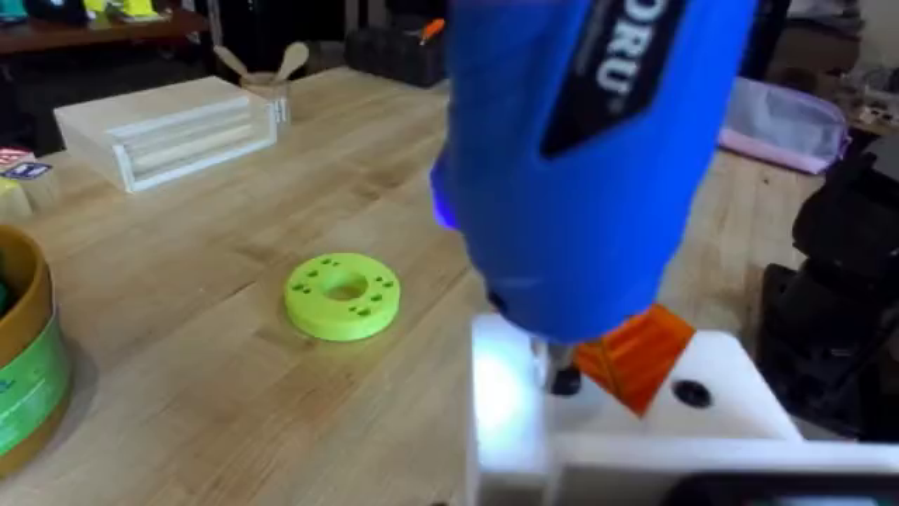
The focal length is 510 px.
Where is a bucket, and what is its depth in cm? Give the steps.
Location: (28, 357)
Endpoints: (36, 243), (36, 454)
Apparent span = 454 − 243 = 211 px
Actual span ≈ 11.9 cm
Distance from the camera = focal length × actual span ÷ apparent span = 510 × 11.9 ÷ 211 = 28.8 cm
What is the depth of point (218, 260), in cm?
45.0
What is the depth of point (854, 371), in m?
0.383
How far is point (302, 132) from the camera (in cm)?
68.0
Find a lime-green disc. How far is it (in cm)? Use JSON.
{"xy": [342, 294], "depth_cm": 41.9}
